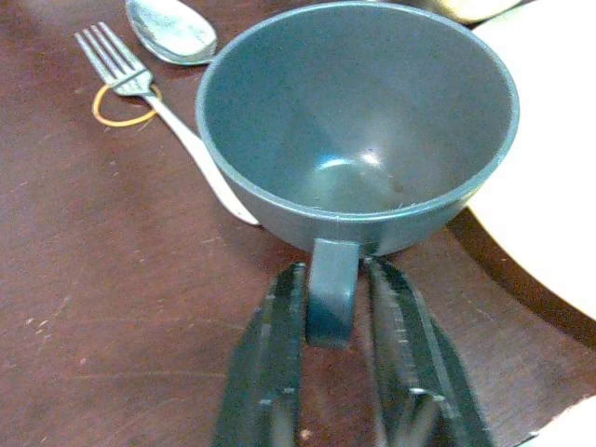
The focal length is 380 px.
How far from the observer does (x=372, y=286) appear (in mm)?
101

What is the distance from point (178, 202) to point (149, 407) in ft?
0.307

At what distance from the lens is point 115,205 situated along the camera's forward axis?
192 mm

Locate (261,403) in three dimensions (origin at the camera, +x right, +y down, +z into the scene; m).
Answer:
(-0.007, 0.031, 0.064)

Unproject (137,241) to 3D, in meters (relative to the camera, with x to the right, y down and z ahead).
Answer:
(-0.079, 0.009, 0.181)

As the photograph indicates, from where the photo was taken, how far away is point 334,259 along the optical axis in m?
0.097

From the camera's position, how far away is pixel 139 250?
178mm

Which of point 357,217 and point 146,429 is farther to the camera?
point 146,429

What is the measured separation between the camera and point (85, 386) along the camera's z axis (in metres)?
0.148

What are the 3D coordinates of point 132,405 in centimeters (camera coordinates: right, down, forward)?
(-6.5, 6.9, 14.3)

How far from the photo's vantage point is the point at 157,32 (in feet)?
0.794

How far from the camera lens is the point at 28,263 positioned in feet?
0.582

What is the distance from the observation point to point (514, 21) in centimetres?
20.9

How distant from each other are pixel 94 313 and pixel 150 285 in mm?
26

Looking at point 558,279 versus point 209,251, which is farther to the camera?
point 209,251

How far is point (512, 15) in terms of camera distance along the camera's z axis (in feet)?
0.689

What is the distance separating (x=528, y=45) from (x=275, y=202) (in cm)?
19.6

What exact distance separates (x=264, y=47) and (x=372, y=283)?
95 mm

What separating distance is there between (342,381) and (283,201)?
3.33 inches

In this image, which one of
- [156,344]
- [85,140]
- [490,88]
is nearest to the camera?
[490,88]

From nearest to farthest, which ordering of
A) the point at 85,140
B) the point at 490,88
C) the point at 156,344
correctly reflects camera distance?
the point at 490,88, the point at 156,344, the point at 85,140
